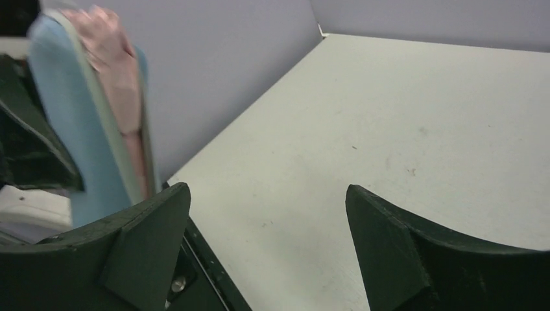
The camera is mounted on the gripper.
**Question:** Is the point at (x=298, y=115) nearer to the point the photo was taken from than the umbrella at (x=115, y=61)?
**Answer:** No.

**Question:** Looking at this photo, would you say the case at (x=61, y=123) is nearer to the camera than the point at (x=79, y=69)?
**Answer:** No.

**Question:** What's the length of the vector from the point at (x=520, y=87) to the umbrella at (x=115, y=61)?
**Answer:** 62.9 cm.

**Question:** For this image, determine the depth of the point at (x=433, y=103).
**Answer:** 55.5 cm.

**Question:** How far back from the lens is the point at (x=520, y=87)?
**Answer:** 49.2 cm.

